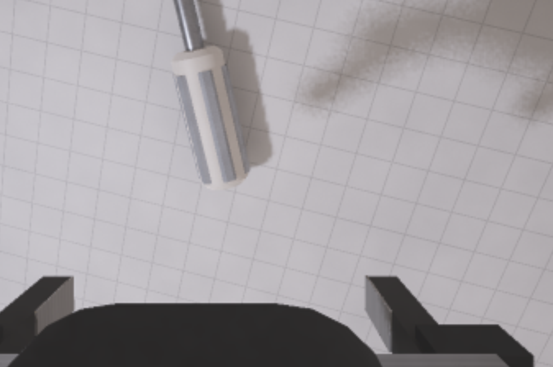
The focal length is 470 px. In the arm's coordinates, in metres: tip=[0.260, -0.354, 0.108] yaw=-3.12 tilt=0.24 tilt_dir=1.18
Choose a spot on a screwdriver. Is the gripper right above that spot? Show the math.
Screwdriver: pixel (205, 95)
Where the gripper would land: (250, 169)
Gap right in the image ≈ -0.019 m
Gap up in the image ≈ 0.046 m
Image right, in the arm's axes = (cos(yaw), sin(yaw)) = (cos(-3.12), sin(-3.12)) = (-1.000, -0.022)
Image up, in the arm's axes = (-sin(yaw), cos(yaw)) = (0.022, -1.000)
Move = gap right × image right + gap up × image up = -0.019 × (-1.000, -0.022) + 0.046 × (0.022, -1.000) = (0.020, -0.046) m
Goal = tip + move = (0.260, -0.354) + (0.020, -0.046) = (0.280, -0.400) m
Length of the move = √(0.020² + (-0.046)²) = 0.050 m
Lined up (within 0.02 m)? 0.050 ≥ 0.02, so no
